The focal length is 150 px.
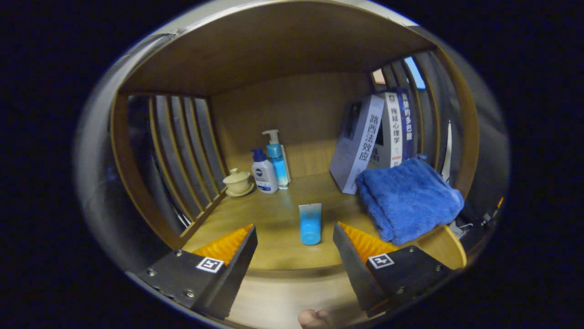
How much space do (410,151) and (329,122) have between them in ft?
0.84

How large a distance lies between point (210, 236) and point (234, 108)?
1.344 ft

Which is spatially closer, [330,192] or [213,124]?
[330,192]

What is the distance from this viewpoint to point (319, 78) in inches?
14.47

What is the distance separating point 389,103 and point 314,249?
347mm

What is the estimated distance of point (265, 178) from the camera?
38.5 centimetres

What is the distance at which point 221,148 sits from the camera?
1.486 ft

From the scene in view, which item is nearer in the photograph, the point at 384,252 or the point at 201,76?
the point at 384,252

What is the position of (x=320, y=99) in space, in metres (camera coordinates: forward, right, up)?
(0.396, 0.073, 0.242)

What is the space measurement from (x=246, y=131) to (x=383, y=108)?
0.39m

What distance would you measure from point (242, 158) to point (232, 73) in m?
0.31

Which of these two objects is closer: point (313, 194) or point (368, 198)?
point (368, 198)

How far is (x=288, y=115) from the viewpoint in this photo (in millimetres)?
416

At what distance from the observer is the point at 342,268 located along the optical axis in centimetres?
15.3

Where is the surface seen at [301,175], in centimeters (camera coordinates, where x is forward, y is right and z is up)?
(49.2, 2.0, -1.9)

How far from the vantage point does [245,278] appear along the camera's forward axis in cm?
15.5

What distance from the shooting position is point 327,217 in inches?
10.68

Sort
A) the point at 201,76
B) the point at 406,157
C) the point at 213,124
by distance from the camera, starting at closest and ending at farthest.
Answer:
the point at 201,76 → the point at 406,157 → the point at 213,124

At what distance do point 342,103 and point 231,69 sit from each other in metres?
0.33

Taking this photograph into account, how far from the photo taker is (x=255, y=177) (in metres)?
0.40

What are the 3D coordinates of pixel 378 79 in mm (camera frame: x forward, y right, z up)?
(322, 253, 320)

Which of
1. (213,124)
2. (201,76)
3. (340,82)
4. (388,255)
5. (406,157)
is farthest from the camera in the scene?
(213,124)

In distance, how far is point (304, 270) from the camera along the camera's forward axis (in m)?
0.16
